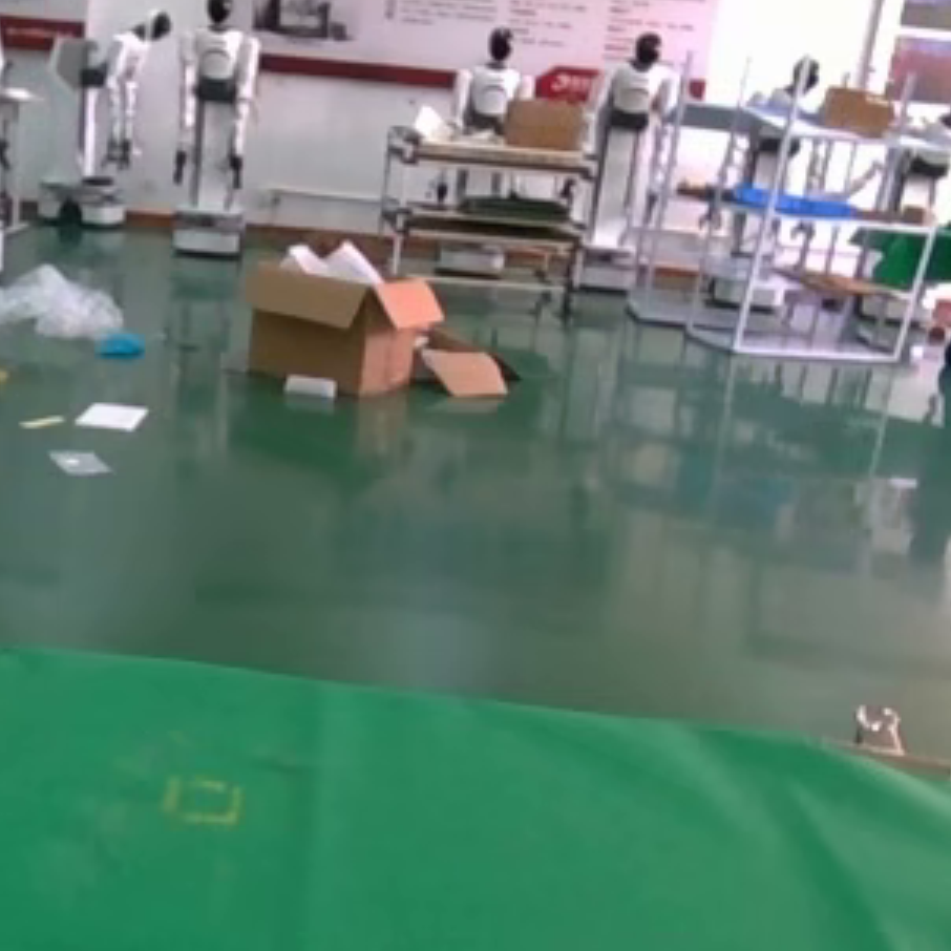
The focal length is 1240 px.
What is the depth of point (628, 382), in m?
5.228
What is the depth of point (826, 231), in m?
5.837
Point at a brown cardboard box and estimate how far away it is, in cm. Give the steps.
Pixel: (329, 329)
Opposite edges: (252, 323), (414, 341)
Span in the image = √((414 − 252)² + (341 − 323)²) = 163 px
True span ≈ 57.7 cm
Depth = focal length × true span ÷ span in the image = 1240 × 57.7 ÷ 163 = 438.9 cm
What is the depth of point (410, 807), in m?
0.649
